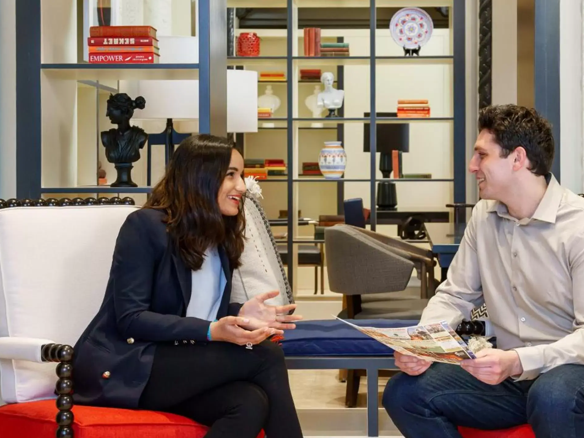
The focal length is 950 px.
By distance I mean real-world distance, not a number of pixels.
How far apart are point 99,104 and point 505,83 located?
2371 millimetres

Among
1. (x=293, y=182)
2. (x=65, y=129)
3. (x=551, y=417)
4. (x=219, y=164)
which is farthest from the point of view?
(x=293, y=182)

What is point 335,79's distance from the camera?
8258 mm

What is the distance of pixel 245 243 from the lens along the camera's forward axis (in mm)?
2914

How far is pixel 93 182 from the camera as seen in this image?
4341 mm

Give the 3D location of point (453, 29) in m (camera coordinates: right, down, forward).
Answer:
(1.16, -1.36, 6.86)

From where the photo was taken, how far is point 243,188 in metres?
2.74

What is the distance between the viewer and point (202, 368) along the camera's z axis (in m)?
2.52

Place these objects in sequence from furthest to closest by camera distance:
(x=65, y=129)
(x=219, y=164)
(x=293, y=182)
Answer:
(x=293, y=182), (x=65, y=129), (x=219, y=164)

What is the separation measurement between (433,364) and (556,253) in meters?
0.46

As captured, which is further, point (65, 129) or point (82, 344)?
point (65, 129)

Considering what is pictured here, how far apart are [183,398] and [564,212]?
1.13m

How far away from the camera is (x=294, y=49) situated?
23.5ft

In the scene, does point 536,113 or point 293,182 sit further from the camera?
point 293,182

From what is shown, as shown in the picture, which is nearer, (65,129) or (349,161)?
(65,129)

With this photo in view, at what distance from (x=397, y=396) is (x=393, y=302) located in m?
2.16

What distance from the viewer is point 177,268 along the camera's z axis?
8.59 ft

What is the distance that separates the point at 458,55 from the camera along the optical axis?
6.78 m

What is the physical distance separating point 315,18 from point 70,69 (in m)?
5.95

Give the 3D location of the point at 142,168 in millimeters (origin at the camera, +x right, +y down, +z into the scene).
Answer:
(-859, -289, 5569)

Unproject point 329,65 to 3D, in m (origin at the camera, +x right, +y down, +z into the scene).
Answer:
(0.32, -1.30, 8.12)

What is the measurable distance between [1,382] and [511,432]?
4.71ft

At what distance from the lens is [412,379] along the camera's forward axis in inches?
101
